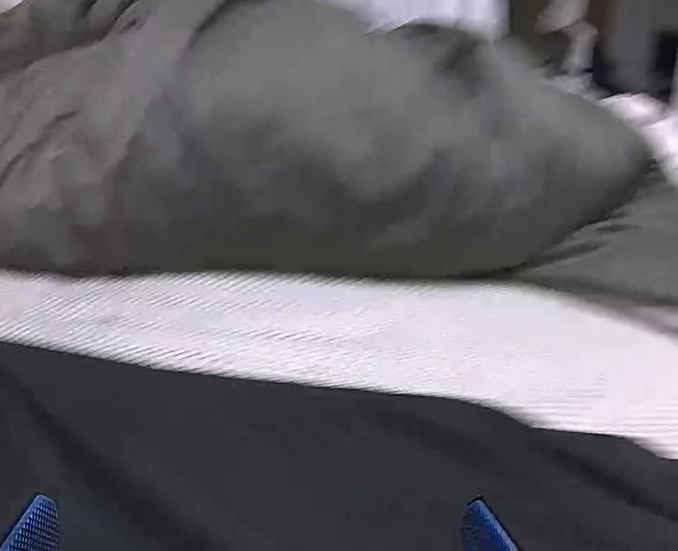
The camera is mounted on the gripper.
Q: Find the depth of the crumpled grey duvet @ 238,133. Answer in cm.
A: 43.6 cm
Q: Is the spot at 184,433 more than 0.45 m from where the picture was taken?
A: nope
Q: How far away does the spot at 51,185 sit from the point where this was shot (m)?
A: 0.458 m
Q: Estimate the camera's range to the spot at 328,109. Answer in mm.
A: 440 mm
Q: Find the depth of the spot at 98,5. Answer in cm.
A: 73.9 cm
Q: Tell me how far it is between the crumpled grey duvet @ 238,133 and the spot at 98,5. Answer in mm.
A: 596 mm
